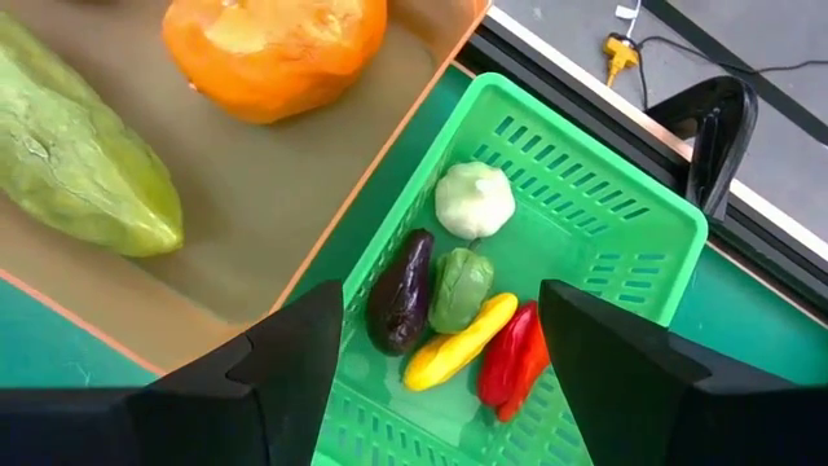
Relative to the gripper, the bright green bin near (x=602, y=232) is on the right.
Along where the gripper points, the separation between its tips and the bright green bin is 3.8 inches.
